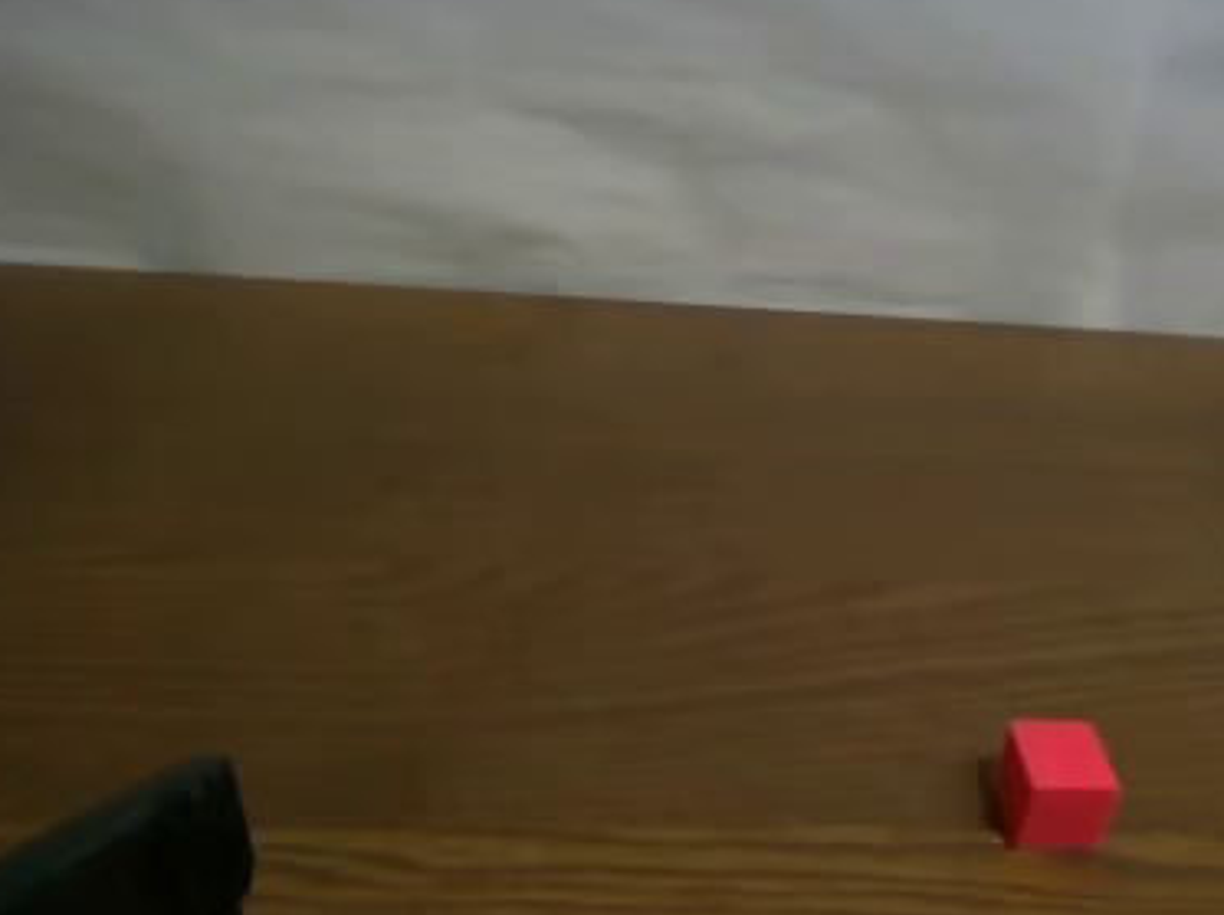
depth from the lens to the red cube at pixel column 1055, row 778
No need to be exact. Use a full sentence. The distance from the camera to the red cube at pixel column 1055, row 778 is 31 cm.
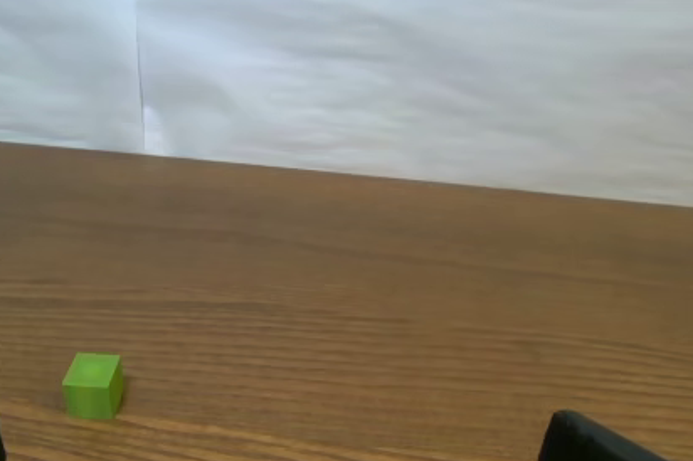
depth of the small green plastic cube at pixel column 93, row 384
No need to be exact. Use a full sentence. The distance from the camera to the small green plastic cube at pixel column 93, row 384 is 31 cm.
